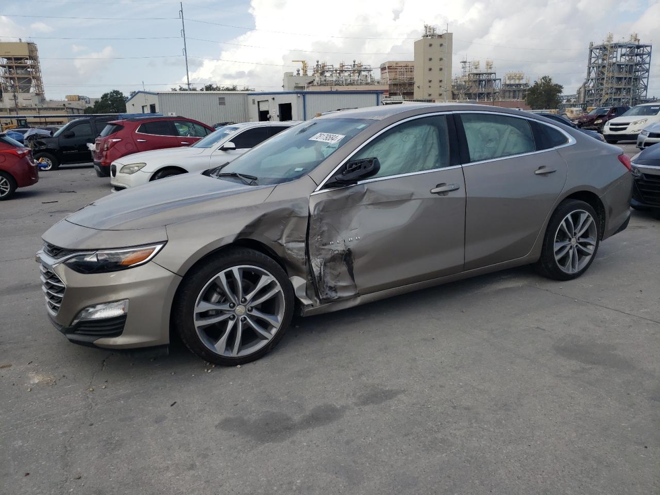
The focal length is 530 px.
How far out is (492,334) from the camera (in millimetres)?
3984

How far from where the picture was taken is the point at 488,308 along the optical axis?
451cm

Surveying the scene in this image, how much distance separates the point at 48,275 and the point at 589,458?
10.8 ft

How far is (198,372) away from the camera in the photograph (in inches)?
137

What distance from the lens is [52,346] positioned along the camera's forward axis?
12.8 feet

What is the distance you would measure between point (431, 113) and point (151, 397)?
9.71 feet

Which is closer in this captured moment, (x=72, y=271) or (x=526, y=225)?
(x=72, y=271)

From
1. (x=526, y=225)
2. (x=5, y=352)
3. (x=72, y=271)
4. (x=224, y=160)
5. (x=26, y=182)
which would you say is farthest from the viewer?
(x=26, y=182)

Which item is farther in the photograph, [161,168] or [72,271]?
[161,168]

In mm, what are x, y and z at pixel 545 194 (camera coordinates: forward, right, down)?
(4672, 1899, -470)

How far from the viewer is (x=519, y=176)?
4543mm

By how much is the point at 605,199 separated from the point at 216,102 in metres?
40.2

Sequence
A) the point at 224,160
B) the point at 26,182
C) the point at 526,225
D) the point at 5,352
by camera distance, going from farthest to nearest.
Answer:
the point at 26,182, the point at 224,160, the point at 526,225, the point at 5,352

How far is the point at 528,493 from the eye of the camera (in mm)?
2309

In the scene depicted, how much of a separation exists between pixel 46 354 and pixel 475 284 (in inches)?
145

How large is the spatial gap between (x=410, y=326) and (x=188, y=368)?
5.59 ft

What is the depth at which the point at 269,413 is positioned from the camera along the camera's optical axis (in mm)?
2992

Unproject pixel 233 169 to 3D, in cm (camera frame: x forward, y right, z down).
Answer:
(453, -82, -67)

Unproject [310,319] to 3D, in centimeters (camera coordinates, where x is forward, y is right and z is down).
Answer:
(438, -16, 59)

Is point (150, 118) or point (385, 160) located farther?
point (150, 118)

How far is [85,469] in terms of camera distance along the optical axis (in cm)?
255

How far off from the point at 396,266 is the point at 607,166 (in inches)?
103

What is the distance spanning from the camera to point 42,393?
3.27m
